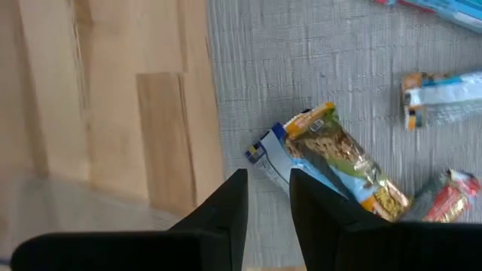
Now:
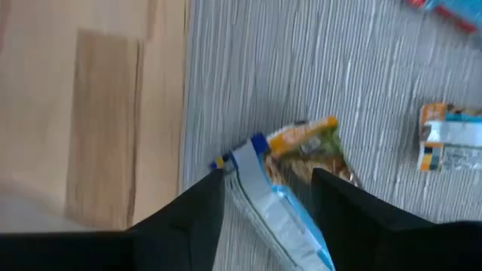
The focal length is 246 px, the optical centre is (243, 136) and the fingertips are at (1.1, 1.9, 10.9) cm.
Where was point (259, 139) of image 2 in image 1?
[278, 128]
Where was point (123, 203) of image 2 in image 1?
[187, 190]
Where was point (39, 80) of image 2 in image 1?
[115, 113]
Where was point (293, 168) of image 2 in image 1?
[306, 144]
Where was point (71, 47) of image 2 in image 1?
[133, 87]
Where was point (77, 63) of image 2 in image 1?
[139, 96]
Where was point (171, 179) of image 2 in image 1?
[218, 167]
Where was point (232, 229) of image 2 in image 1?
[270, 197]
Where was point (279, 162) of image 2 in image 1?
[296, 141]
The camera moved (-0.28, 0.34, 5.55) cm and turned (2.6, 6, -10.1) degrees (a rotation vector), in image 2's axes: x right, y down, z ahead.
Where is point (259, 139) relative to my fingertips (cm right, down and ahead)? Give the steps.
Same point in image 1: (278, 128)
Lens distortion: small
With the camera's turn undone = (278, 128) rotated by (-2.6, -6, 10.1) degrees = (252, 143)
Shift in x = 252 - 259 = -7 px, too small to triangulate
Estimated depth: about 14.1 cm
Right of the camera = (x - centre x) * depth / focal length = (259 - 243) * 14.1 / 246 = 0.9 cm
Down from the camera = (y - centre y) * depth / focal length = (139 - 136) * 14.1 / 246 = 0.2 cm
Offset = (right, down, depth) - fingertips = (0.9, 0.2, 14.1) - (1.1, 1.9, 10.9) = (-0.2, -1.7, 3.2) cm
Between the fingers? no
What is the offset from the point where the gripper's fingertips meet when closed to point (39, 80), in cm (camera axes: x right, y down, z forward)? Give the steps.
Same point in image 1: (115, 113)
Lens distortion: small
With the camera's turn undone = (115, 113) rotated by (-2.6, -6, 10.1) degrees = (87, 97)
Shift in x = 87 - 39 = 48 px
Pixels from centre = 87 - 243 = -156 px
Depth = (focal length * move right - pixels from centre * move ahead) / shift = (246 * (-0.28) - (-156) * 5.55) / 48 = (-68.88 - (-865.8)) / 48 = 796.92 / 48 = 16.6 cm
Right of the camera: about -14.0 cm
Down from the camera: about -3.8 cm
Offset = (right, down, depth) - fingertips = (-14.0, -3.8, 16.6) - (1.1, 1.9, 10.9) = (-15.1, -5.7, 5.7) cm
Between the fingers? no
